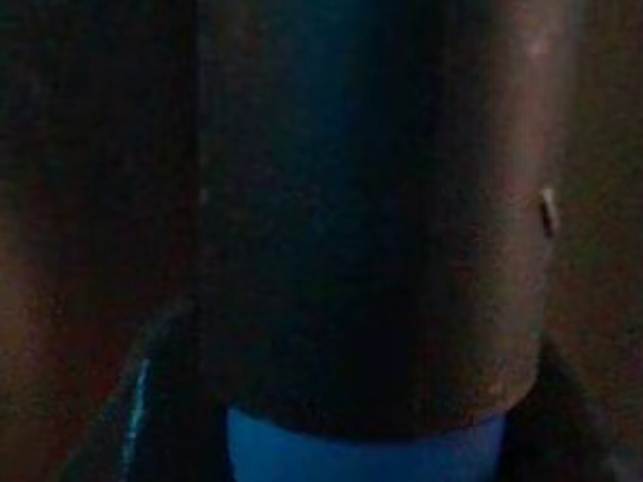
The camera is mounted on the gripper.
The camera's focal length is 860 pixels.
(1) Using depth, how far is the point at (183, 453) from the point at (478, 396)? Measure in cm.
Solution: 2.2
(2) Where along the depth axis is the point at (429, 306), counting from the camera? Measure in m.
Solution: 0.055
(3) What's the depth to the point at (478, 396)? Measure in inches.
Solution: 2.3
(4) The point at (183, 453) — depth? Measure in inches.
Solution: 2.5
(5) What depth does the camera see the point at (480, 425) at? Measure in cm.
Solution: 6.0
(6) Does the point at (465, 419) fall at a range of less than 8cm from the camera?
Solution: Yes
